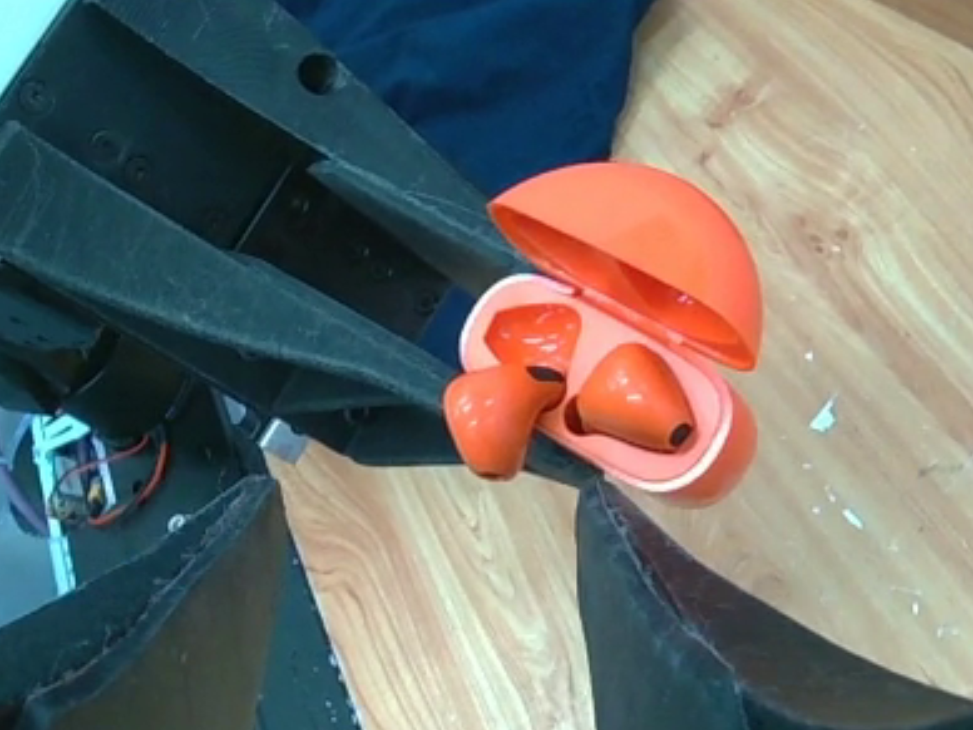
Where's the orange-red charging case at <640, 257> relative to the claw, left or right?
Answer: right
